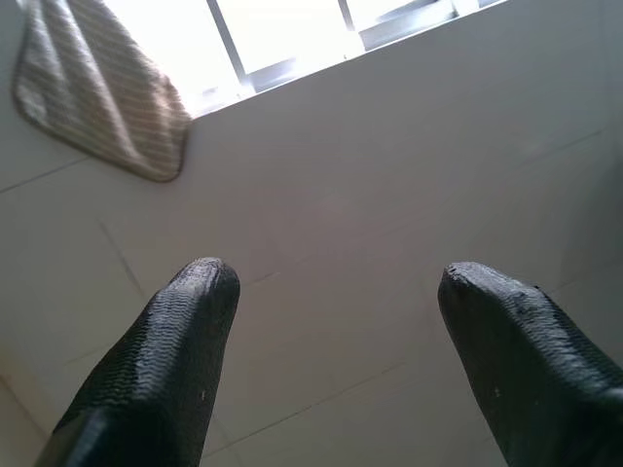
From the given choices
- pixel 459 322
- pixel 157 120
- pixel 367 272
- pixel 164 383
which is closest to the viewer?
pixel 164 383

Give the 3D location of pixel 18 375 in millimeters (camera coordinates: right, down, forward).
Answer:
(-411, 197, 549)

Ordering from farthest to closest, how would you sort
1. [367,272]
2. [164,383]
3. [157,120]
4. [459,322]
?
[367,272], [157,120], [459,322], [164,383]

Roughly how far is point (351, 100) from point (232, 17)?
0.198 m

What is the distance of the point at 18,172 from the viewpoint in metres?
0.478

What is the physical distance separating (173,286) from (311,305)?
0.539 meters

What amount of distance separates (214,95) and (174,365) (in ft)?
1.788

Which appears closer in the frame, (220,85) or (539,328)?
(539,328)

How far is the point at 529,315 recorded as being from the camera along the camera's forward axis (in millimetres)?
70

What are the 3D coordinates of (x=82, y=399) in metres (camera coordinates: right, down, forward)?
(-0.033, 0.024, 0.057)

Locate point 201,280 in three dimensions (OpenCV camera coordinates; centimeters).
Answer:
(-2.4, 1.0, 8.4)

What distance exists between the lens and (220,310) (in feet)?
0.287

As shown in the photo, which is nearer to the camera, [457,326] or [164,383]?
[164,383]

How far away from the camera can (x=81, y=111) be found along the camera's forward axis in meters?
0.464

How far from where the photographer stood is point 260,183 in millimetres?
542

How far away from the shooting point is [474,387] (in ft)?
0.289

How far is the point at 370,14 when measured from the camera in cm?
58.7

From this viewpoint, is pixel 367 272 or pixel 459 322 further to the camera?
pixel 367 272

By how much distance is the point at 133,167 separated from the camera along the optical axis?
48.4 centimetres

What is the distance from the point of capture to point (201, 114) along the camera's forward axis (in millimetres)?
508

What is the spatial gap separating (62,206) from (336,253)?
36.9cm

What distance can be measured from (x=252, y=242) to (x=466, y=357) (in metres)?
0.488

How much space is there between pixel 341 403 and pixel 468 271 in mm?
651
